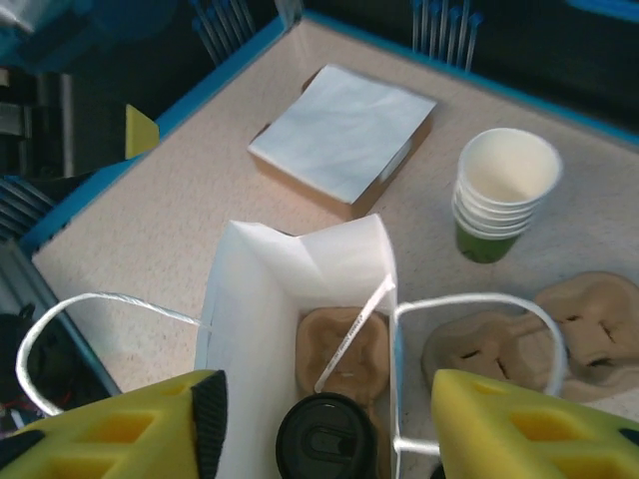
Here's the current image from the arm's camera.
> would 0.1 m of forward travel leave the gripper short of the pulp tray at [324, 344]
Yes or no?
Yes.
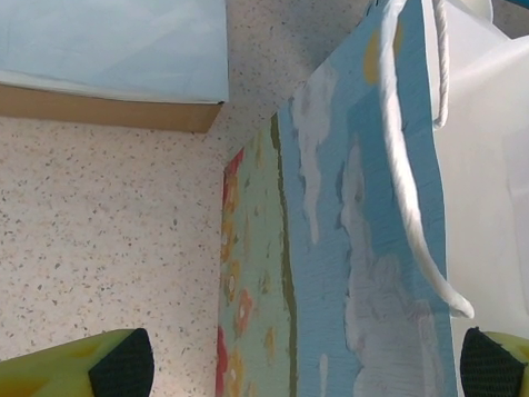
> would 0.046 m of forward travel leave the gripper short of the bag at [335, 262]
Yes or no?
Yes.
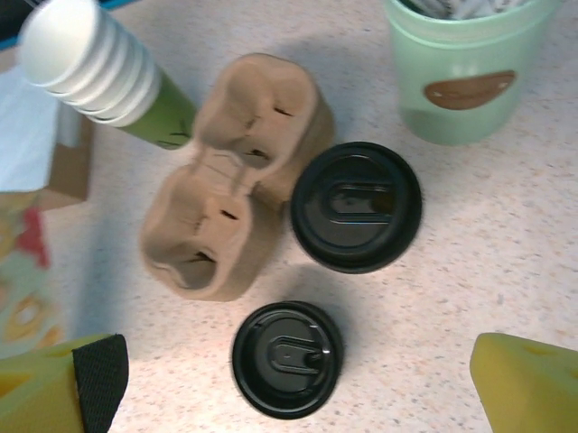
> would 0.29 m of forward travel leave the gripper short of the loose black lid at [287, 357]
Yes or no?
No.
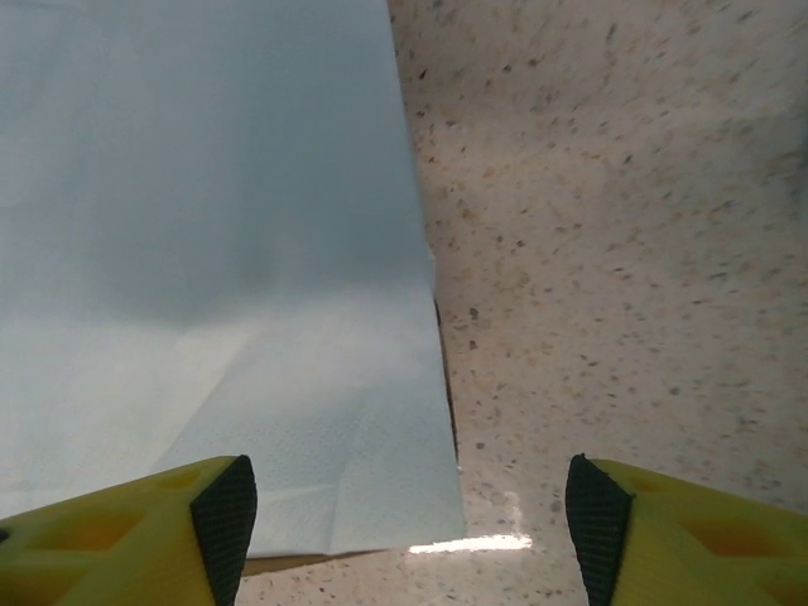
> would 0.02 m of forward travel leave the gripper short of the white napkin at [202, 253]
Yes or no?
Yes.
